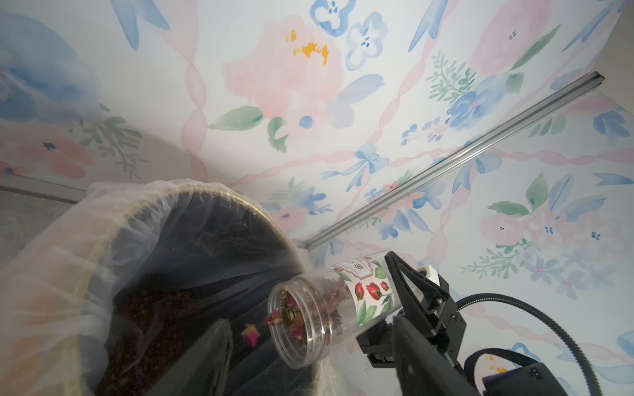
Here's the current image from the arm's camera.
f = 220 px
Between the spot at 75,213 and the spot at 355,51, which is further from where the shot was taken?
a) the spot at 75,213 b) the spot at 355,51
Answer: b
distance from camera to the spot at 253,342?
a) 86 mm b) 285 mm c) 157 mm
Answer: b
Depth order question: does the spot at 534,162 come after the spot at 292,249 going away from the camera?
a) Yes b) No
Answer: a
